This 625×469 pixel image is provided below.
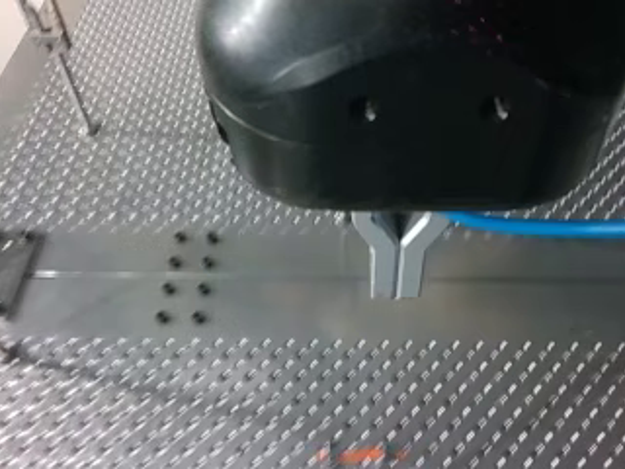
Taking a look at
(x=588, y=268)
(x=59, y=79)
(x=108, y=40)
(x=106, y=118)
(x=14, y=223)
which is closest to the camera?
(x=588, y=268)

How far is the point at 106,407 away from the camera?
47.0 centimetres

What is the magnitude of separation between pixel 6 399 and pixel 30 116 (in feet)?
1.151

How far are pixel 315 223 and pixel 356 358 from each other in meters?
0.153

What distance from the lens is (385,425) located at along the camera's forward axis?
45.2cm

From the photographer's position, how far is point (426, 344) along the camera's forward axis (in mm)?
498

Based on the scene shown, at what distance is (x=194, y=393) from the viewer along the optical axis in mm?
475

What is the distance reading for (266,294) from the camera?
0.533 m

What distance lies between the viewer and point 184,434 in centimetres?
45.3

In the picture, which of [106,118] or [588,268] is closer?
[588,268]

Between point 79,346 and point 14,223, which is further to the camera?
point 14,223

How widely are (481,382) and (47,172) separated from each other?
47.8 cm

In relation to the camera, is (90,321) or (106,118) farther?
(106,118)

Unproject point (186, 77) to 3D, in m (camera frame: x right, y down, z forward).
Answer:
(-0.153, -0.191, 0.740)

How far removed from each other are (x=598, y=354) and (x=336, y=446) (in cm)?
23.3

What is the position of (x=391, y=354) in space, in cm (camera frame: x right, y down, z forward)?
(6.6, 10.0, 49.1)

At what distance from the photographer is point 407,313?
0.516m

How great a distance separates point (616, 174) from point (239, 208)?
0.400m

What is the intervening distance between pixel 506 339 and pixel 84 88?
21.90 inches

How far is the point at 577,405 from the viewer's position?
0.457 metres

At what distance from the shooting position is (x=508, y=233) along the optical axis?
0.571 m

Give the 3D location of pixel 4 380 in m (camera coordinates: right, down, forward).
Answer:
(-0.244, 0.116, 0.488)

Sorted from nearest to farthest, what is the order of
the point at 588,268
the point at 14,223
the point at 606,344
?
the point at 606,344
the point at 588,268
the point at 14,223
